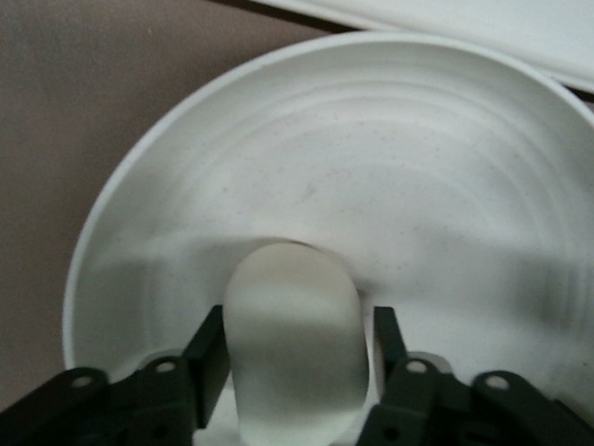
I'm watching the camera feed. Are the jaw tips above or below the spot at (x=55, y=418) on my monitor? Above.
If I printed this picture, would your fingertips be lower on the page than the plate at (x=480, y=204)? Yes.
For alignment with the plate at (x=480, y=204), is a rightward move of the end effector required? Yes.
